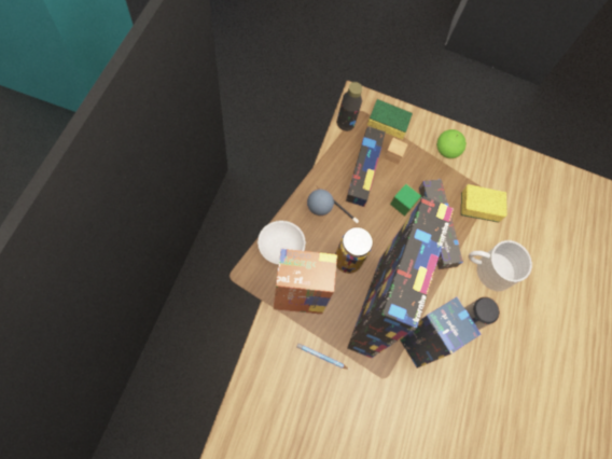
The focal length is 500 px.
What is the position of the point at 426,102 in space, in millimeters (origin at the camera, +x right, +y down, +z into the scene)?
(517, -546, 2109)

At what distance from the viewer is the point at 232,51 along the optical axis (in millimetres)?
2106

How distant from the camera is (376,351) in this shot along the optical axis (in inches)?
35.67

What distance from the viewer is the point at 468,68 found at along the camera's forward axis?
220.7 cm

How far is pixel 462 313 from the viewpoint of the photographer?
0.82m

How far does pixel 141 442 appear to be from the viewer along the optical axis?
1.53m

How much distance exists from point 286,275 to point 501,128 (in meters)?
1.62

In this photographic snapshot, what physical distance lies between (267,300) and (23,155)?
1.28 m

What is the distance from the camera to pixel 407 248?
735 mm

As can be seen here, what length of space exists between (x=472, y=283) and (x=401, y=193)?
253 mm

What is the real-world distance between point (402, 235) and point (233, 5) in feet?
5.69

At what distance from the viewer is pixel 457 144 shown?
1.11 meters

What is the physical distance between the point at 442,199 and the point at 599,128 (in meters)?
1.55

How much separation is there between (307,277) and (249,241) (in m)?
0.97

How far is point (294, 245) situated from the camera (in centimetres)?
104.5

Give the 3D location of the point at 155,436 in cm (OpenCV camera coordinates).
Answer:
(-44.4, 62.1, 154.1)

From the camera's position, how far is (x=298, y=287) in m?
0.84

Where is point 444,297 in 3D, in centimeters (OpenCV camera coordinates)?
(29.6, 14.7, 103.5)
